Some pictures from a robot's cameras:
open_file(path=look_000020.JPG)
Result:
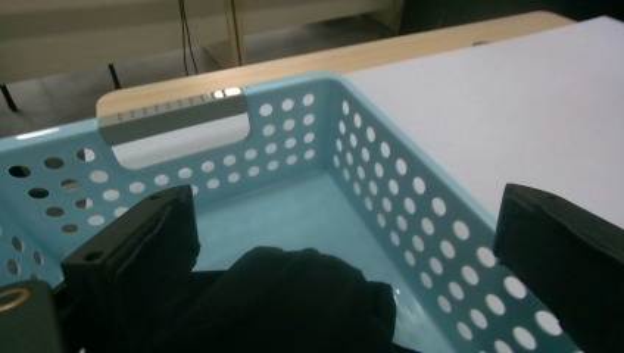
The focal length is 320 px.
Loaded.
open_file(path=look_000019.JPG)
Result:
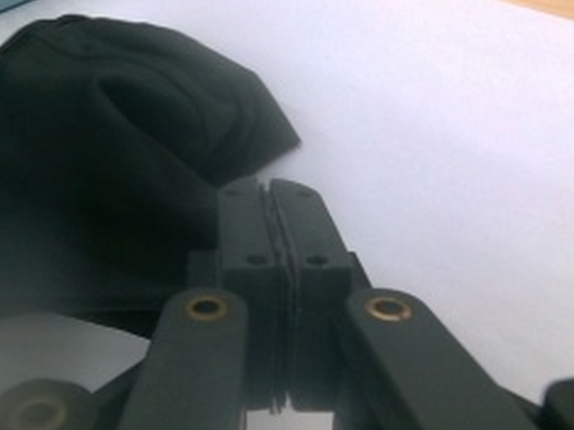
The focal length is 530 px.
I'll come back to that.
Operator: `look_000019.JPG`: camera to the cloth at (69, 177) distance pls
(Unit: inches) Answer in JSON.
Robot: {"estimate_in": 6.8}
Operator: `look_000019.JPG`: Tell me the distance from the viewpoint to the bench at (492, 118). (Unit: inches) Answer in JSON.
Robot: {"estimate_in": 10.5}
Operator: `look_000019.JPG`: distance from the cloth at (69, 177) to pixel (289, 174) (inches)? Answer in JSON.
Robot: {"estimate_in": 4.0}
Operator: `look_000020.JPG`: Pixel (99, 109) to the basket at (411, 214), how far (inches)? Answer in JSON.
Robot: {"estimate_in": 13.7}
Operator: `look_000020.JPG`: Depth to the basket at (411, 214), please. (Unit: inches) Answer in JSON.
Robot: {"estimate_in": 6.9}
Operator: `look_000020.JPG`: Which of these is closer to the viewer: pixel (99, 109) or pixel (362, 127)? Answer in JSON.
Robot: {"estimate": "pixel (362, 127)"}
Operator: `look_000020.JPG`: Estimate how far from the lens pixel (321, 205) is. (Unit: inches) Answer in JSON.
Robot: {"estimate_in": 9.4}
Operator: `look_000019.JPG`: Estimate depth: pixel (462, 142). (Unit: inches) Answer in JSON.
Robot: {"estimate_in": 10.0}
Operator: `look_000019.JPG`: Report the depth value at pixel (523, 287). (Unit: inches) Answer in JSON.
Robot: {"estimate_in": 7.9}
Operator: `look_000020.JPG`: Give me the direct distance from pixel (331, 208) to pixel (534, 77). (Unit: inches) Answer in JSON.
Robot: {"estimate_in": 13.4}
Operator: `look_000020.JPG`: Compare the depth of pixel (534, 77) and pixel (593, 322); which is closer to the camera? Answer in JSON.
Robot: {"estimate": "pixel (593, 322)"}
